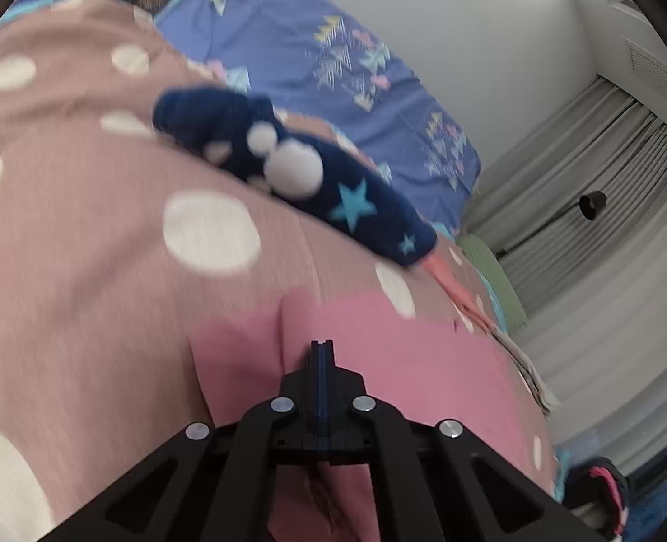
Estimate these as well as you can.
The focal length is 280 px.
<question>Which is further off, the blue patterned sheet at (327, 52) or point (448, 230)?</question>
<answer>Point (448, 230)</answer>
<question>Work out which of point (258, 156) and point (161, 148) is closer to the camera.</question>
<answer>Point (161, 148)</answer>
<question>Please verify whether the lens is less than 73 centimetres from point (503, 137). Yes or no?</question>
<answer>No</answer>
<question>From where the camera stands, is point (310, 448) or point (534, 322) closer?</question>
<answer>Point (310, 448)</answer>
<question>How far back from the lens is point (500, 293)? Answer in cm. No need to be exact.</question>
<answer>Roughly 112 centimetres</answer>
